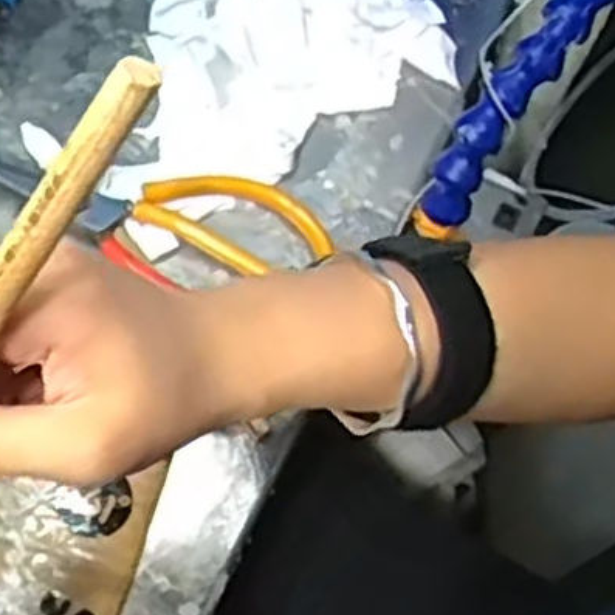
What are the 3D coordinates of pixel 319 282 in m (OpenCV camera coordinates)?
(0.004, -0.008, 0.345)

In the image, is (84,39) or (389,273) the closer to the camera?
(389,273)

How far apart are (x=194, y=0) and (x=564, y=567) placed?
0.805m

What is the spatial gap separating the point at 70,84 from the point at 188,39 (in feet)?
0.220

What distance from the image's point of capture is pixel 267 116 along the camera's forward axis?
0.553m

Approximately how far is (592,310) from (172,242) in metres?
0.225

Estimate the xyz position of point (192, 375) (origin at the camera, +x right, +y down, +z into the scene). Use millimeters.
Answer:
(-33, 19, 307)

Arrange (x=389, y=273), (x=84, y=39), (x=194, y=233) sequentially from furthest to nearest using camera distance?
1. (x=84, y=39)
2. (x=194, y=233)
3. (x=389, y=273)

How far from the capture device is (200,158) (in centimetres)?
55.1

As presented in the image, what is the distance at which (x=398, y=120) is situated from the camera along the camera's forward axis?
58.2 cm

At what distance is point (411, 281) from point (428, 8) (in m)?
0.292

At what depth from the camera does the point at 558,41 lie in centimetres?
49.0

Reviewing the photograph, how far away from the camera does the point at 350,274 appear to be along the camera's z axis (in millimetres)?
353

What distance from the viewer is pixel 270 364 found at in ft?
1.073

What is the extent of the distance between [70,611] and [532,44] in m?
0.320

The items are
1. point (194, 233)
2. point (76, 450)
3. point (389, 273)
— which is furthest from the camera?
point (194, 233)

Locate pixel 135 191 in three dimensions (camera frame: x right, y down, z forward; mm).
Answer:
(-86, -58, 536)

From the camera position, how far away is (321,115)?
1.874 ft

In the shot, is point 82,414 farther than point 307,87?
No

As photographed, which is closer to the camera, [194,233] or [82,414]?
[82,414]

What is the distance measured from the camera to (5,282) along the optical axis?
0.823 feet

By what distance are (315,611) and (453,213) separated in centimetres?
21.6

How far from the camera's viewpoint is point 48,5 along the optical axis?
1.930 ft
